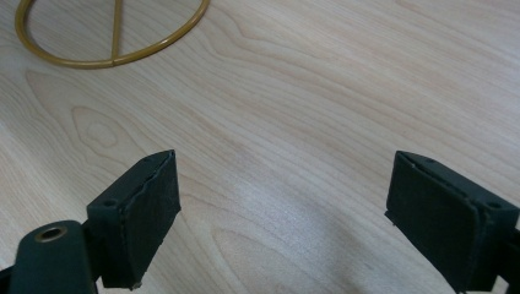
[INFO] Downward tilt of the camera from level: 62 deg
